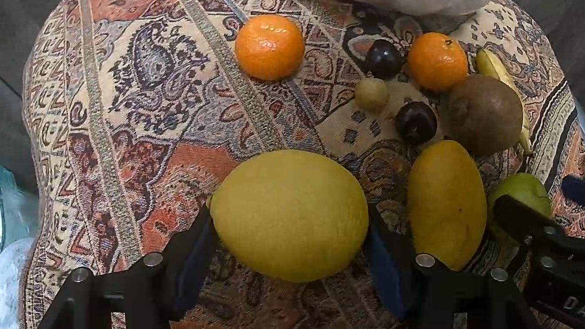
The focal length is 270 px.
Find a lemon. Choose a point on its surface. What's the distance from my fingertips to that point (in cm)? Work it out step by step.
Where the fingertips would meet: pixel (288, 208), depth ≈ 13.1 cm
Lemon: pixel (290, 211), depth ≈ 8.4 cm
Forward = object depth - fingertip depth = 8.4 - 13.1 = -4.7 cm
Right of the fingertips ≈ 0.1 cm
Down from the fingertips ≈ -1.1 cm
Total distance = √(forward² + right² + down²) = √((-4.7)² + 0.1² + (-1.1)²) = 4.8 cm
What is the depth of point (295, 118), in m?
0.168
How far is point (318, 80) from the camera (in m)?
0.183
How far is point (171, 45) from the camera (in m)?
0.189
